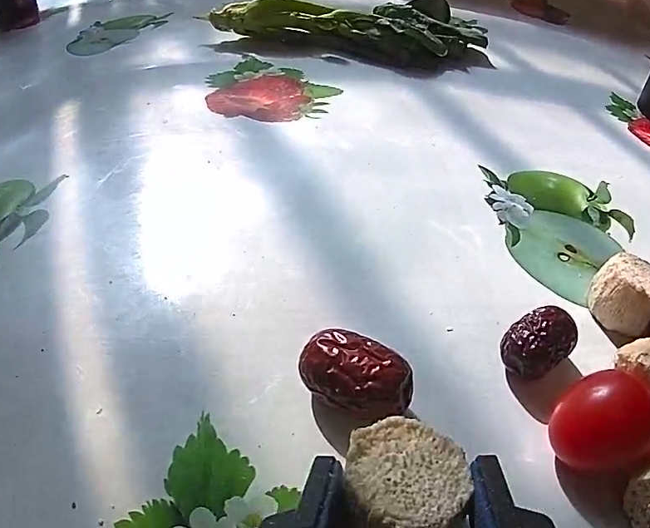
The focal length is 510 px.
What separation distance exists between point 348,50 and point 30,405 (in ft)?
0.95

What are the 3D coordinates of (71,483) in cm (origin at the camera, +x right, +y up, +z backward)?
(-7.3, -5.7, -12.0)

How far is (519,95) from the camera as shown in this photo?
303 mm

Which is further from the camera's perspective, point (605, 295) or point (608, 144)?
point (608, 144)

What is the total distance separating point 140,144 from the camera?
236 mm

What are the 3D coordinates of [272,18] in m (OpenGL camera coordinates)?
(-0.041, 0.170, -0.326)

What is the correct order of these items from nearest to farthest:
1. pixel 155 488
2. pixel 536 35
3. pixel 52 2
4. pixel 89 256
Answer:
pixel 155 488 < pixel 89 256 < pixel 536 35 < pixel 52 2

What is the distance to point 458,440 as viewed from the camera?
0.13m

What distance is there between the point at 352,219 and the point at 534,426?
104mm

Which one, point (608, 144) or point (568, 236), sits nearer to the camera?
point (568, 236)

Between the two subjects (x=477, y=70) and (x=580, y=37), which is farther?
(x=580, y=37)

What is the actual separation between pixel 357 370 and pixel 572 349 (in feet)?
0.23

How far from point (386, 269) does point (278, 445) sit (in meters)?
0.07

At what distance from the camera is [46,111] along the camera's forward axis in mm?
269

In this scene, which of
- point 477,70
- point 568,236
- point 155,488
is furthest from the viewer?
point 477,70

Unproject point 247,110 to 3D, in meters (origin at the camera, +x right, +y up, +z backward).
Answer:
(-0.042, 0.081, -0.261)

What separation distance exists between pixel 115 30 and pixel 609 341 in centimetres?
41.5

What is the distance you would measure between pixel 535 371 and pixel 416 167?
11.6cm

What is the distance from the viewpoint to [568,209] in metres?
0.22

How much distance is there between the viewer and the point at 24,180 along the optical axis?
218 millimetres

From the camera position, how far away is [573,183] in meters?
0.23

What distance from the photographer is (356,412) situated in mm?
132

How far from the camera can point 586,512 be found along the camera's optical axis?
117 mm
